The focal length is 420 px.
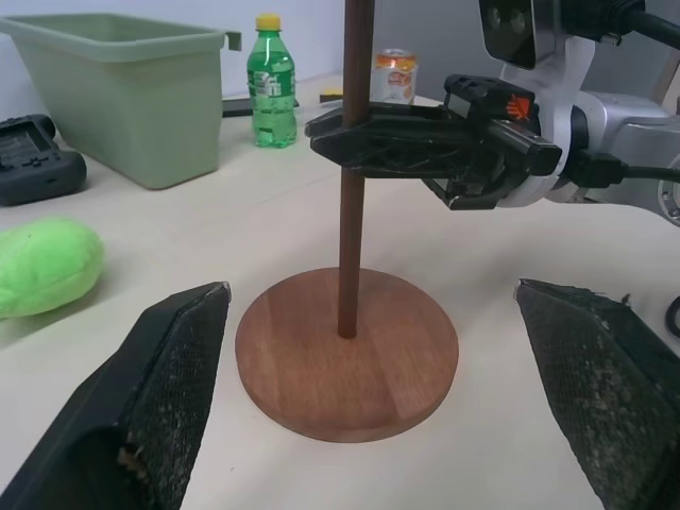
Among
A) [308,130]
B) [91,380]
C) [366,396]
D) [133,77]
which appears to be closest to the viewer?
[91,380]

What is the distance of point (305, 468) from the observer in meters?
0.212

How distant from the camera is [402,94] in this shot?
0.582 meters

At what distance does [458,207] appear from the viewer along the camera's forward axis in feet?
0.698

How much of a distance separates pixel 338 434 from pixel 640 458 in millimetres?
175

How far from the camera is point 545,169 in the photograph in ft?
0.565

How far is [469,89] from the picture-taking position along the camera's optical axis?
0.631ft

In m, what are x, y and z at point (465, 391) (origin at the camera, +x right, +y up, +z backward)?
(0.075, -0.081, -0.250)

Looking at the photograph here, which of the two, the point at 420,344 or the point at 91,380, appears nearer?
the point at 91,380

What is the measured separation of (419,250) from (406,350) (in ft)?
0.421

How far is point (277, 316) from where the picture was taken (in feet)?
0.938

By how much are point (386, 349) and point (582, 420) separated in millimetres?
191

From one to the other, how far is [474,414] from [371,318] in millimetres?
88

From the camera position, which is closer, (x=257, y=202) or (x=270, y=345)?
(x=270, y=345)

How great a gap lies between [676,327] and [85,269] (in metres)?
0.414

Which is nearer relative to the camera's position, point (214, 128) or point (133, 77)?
point (133, 77)

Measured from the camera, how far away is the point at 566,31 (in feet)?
0.606

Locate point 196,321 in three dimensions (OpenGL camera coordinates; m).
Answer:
(-0.027, -0.012, -0.080)

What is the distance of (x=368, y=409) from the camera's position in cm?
22.7

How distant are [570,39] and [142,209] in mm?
399

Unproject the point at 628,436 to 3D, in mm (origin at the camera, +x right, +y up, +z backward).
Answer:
(45, -28, -64)

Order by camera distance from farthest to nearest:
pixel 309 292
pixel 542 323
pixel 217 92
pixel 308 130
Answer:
pixel 217 92 → pixel 309 292 → pixel 308 130 → pixel 542 323

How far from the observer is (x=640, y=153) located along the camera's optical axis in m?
0.213
